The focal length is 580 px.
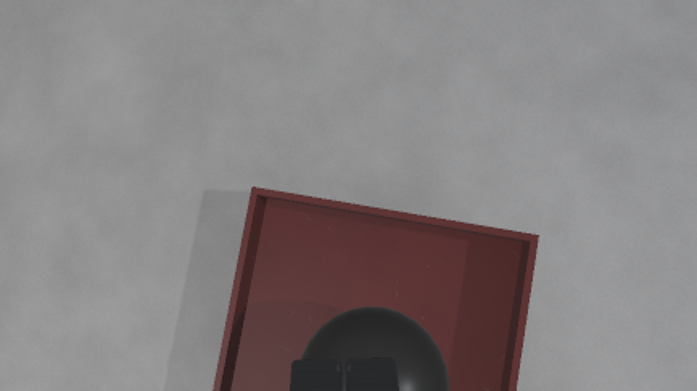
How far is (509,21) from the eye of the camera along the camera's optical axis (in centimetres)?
26.0

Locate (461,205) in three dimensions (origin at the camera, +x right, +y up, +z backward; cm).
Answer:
(4.9, -0.4, -25.5)

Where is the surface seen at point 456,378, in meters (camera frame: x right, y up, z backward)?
(0.045, -0.076, -0.245)

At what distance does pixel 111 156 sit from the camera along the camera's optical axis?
0.274 metres

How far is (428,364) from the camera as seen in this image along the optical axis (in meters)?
0.203

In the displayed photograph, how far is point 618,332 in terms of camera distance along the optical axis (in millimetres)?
243

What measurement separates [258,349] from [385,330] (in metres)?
0.075

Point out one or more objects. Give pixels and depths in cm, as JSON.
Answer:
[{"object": "ball", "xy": [400, 345], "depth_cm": 20.2}, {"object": "tray", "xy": [374, 267], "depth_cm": 25.3}]

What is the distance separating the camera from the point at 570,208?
0.250m

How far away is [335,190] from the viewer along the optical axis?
0.261 m

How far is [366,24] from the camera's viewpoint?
0.267 metres

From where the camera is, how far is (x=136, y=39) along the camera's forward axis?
0.279 meters
